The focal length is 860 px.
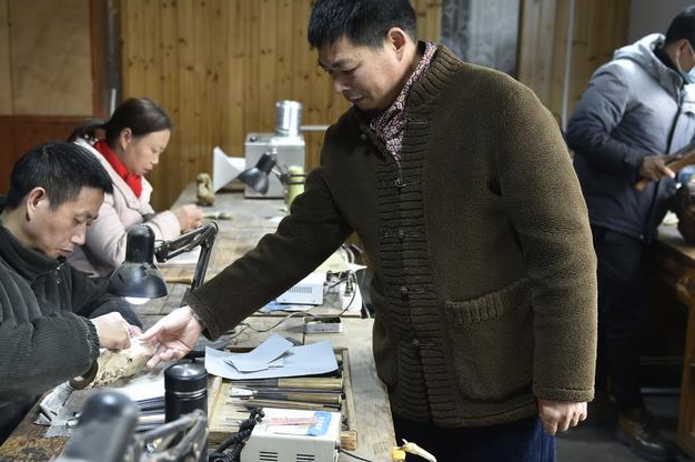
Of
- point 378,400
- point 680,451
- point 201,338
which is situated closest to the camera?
point 378,400

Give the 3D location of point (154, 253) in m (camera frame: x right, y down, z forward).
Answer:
(-0.45, 0.05, 1.98)

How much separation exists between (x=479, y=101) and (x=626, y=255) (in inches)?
83.9

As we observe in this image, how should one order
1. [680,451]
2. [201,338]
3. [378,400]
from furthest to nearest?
[680,451] → [201,338] → [378,400]

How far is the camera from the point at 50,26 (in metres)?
5.81

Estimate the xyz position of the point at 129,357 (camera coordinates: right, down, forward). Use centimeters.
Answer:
(-49, 28, 190)

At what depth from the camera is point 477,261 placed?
1702 mm

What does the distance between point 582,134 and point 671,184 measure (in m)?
0.44

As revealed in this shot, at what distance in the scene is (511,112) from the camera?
5.36ft

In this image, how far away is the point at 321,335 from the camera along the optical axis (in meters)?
2.34

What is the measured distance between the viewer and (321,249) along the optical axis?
2.02 m

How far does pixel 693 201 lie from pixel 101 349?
2477 mm

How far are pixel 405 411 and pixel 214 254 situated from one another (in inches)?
62.9

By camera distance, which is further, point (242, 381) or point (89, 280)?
point (89, 280)

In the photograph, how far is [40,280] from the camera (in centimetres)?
210

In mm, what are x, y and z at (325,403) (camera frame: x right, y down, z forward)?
(-46, 367, 1822)

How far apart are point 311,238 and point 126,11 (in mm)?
4437

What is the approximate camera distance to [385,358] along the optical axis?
1899mm

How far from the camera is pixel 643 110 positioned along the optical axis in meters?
3.53

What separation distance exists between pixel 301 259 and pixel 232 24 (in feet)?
14.2

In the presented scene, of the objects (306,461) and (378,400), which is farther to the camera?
(378,400)

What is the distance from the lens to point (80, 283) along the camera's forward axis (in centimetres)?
228
